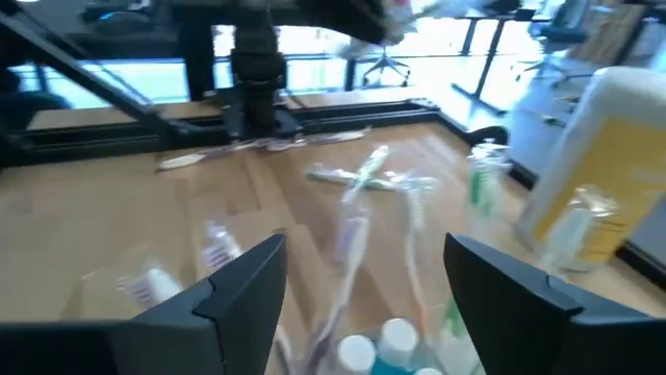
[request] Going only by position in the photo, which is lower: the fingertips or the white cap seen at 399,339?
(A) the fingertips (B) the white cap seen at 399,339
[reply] B
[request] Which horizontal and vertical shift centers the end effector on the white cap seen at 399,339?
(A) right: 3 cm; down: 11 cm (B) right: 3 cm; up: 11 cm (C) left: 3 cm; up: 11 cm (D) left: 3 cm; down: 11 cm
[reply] A
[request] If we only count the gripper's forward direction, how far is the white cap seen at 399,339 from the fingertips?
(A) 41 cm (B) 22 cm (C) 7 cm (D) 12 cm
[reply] C
